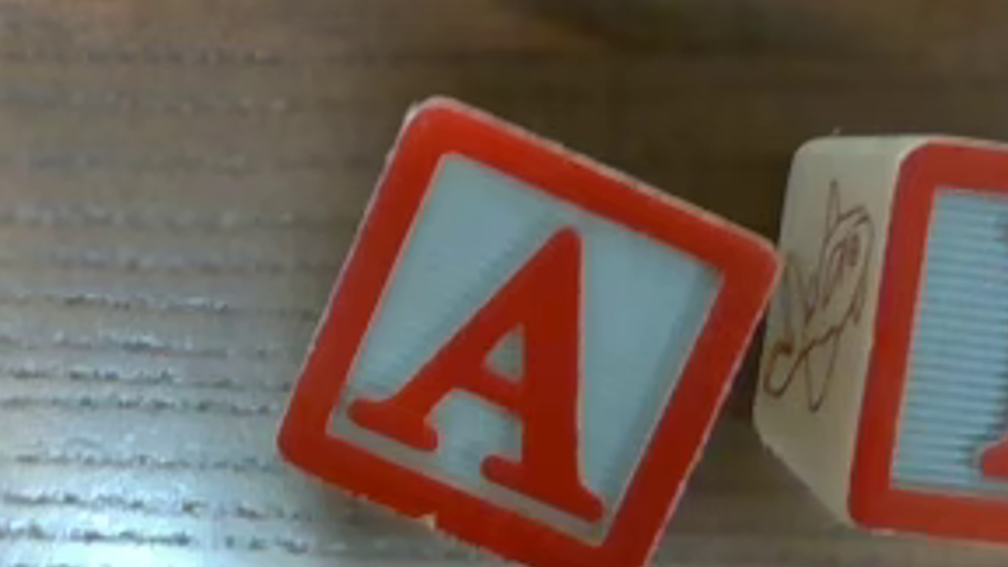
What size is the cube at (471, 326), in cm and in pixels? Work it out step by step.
True size ≈ 3.0 cm
Edges: (343, 270), (708, 431)
Apparent size = √((708 - 343)² + (431 - 270)²) = 399 px
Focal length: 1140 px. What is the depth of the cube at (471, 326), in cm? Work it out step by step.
Depth = focal length × true size / apparent size = 1140 × 3.0 / 399 = 8.6 cm
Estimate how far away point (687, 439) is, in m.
0.09
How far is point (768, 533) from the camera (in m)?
0.12
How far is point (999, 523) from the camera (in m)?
0.09
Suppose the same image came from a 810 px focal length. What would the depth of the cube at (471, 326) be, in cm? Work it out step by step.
Depth = focal length × true size / apparent size = 810 × 3.0 / 399 = 6.1 cm
